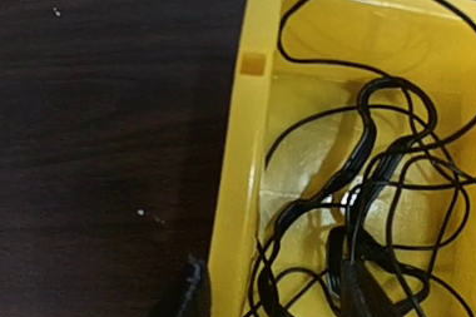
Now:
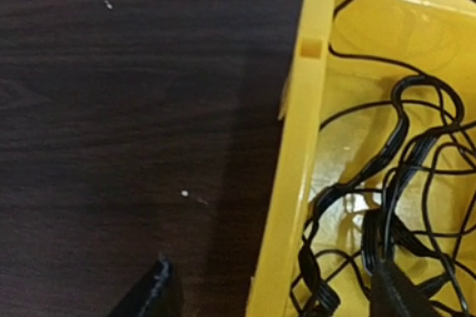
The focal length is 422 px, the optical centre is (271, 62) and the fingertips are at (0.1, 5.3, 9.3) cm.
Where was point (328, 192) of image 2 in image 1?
[290, 208]
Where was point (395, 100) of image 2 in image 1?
[361, 106]
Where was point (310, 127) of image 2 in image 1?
[252, 153]
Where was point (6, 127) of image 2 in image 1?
out of view
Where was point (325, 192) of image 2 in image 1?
[286, 208]
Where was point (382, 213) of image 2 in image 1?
[348, 231]
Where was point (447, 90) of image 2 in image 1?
[419, 94]
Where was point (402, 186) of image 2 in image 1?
[369, 202]
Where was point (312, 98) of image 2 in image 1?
[255, 118]
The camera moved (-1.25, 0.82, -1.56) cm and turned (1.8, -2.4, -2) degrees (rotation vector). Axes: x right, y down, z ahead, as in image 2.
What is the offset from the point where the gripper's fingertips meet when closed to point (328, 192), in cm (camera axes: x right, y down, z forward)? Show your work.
Same point in image 1: (290, 208)
Lens distortion: small
Corrected for the turn = (290, 208) rotated by (-1.8, 2.4, 2) degrees = (303, 224)
Disparity in y = 224 - 192 = 32 px
Pixels from centre = 224 - 62 = 162 px
Depth = (focal length * move down - pixels from centre * move ahead) / disparity = (422 * 0.82 - 162 * (-1.56)) / 32 = (346.04 - (-252.72)) / 32 = 598.76 / 32 = 18.7 cm
Right of the camera ~ 2.6 cm
Down from the camera ~ 6.0 cm
Offset = (right, down, depth) - fingertips = (2.6, 6.0, 18.7) - (0.1, 5.3, 9.3) = (2.5, 0.7, 9.4) cm
Between the fingers? no
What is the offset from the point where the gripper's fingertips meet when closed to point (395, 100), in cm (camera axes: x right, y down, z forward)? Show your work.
Same point in image 1: (361, 106)
Lens distortion: small
Corrected for the turn = (361, 106) rotated by (-1.8, 2.4, 2) degrees = (378, 123)
Disparity in y = 123 - 100 = 23 px
Pixels from centre = 123 - 62 = 61 px
Depth = (focal length * move down - pixels from centre * move ahead) / disparity = (422 * 0.82 - 61 * (-1.56)) / 23 = (346.04 - (-95.16)) / 23 = 441.2 / 23 = 19.2 cm
Right of the camera ~ 5.8 cm
Down from the camera ~ 1.8 cm
Offset = (right, down, depth) - fingertips = (5.8, 1.8, 19.2) - (0.1, 5.3, 9.3) = (5.7, -3.5, 9.9) cm
Between the fingers? no
